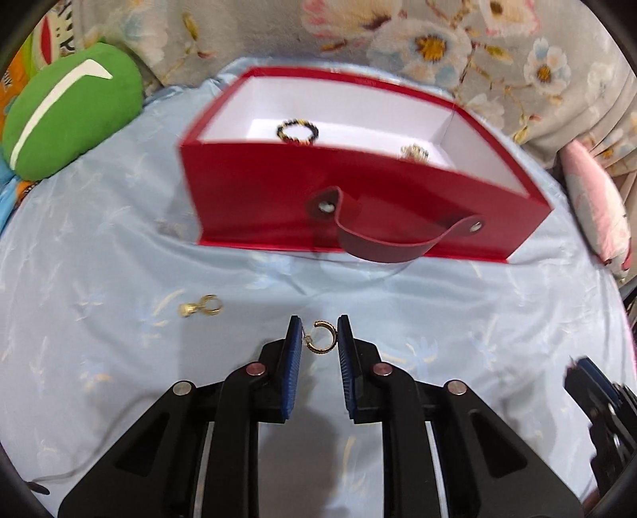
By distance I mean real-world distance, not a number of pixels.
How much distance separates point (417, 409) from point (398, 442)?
1.4 centimetres

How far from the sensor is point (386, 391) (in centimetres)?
6.9

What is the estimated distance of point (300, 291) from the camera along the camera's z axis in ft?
0.57

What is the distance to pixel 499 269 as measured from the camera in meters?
0.22

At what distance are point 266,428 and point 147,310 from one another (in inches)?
4.61

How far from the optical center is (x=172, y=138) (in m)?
0.27

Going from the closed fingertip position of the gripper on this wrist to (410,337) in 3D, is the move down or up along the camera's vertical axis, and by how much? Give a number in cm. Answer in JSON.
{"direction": "down", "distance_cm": 2.2}

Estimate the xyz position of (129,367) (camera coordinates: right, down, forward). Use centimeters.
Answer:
(-12.9, 7.5, 11.9)

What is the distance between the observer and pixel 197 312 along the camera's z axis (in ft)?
0.50

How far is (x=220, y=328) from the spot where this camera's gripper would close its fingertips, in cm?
6.9

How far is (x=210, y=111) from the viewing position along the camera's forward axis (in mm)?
161

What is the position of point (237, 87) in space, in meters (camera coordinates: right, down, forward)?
(-0.091, -0.192, 0.215)

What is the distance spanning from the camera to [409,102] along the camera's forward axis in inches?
11.78

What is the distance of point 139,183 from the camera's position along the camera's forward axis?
221mm

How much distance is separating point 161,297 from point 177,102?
14.97 inches

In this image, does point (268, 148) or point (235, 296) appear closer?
point (268, 148)

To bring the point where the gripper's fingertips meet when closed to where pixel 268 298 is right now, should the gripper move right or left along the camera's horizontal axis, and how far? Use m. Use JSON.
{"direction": "left", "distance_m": 0.035}

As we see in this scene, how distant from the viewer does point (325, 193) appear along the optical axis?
0.15 meters

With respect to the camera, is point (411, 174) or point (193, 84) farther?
point (193, 84)

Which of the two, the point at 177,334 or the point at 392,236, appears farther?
the point at 392,236

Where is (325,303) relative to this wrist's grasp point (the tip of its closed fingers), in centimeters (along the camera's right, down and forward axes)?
(0.5, -0.3, 4.0)

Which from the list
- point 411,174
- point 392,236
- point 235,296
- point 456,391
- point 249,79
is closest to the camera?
point 456,391

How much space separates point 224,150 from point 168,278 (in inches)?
4.23

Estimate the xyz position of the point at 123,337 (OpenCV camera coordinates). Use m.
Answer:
(-0.142, 0.057, 0.129)

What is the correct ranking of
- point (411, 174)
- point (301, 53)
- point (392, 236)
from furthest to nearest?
point (301, 53), point (392, 236), point (411, 174)

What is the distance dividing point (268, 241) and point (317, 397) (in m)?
0.12

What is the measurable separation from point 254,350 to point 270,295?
0.04 metres
